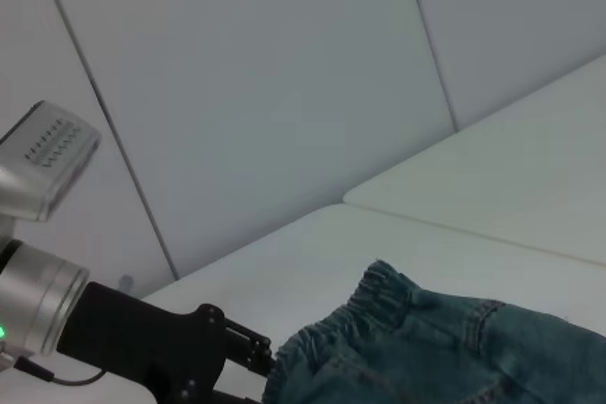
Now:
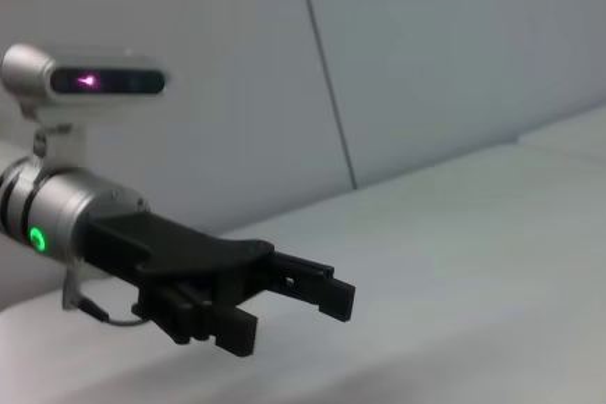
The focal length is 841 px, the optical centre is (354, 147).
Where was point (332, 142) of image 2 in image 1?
[141, 233]
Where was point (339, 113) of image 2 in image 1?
[144, 201]
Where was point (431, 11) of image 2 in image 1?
[232, 76]
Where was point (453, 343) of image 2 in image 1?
out of view
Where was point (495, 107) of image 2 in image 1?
[317, 165]
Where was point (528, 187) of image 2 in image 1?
[351, 261]
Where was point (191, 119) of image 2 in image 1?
out of view
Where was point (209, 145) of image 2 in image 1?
out of view
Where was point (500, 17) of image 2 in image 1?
[309, 71]
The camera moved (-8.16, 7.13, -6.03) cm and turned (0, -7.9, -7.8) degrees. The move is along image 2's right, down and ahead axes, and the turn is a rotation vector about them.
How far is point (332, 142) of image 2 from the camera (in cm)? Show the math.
In image 1: (141, 233)
Lens distortion: small
Corrected for the turn = (141, 233) rotated by (0, 7.9, 7.8) degrees = (251, 210)
Disparity in x = 251 - 332 = -81 px
Pixels from centre = 251 - 354 = -103 px
Depth = (focal length * move right - pixels from centre * move ahead) / disparity = (841 * (-8.16) - (-103) * (-6.03)) / (-81) = (-6862.56 - 621.09) / (-81) = -7483.65 / (-81) = 92.4 cm
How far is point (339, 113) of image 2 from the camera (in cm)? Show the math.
In image 1: (144, 201)
Lens distortion: small
Corrected for the turn = (144, 201) rotated by (0, 7.9, 7.8) degrees = (258, 179)
Disparity in x = 258 - 339 = -81 px
Pixels from centre = 258 - 354 = -96 px
Depth = (focal length * move right - pixels from centre * move ahead) / disparity = (841 * (-8.16) - (-96) * (-6.03)) / (-81) = (-6862.56 - 578.88) / (-81) = -7441.44 / (-81) = 91.9 cm
